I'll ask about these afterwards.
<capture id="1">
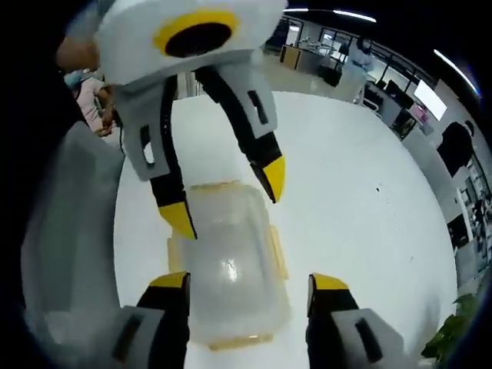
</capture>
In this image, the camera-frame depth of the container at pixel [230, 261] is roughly 218 millimetres.
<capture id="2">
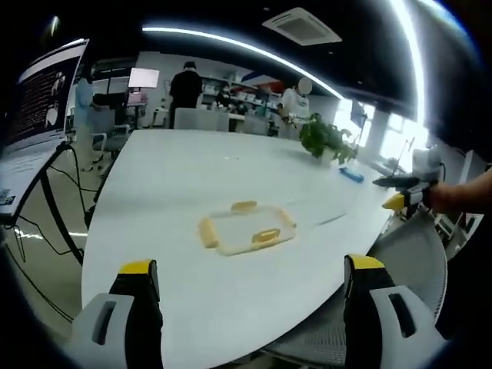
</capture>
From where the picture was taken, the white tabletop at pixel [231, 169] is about 578 millimetres away.
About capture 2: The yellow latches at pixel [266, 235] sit 280 millimetres from the camera.
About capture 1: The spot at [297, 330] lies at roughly 167 millimetres from the camera.
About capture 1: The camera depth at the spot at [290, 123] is 409 millimetres.
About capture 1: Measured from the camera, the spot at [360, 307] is 180 millimetres away.
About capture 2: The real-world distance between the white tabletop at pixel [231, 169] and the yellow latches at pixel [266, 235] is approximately 345 millimetres.
